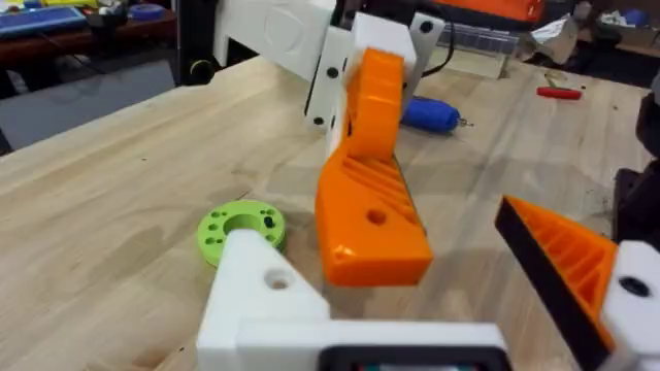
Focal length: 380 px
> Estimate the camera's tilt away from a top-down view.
approx. 53°
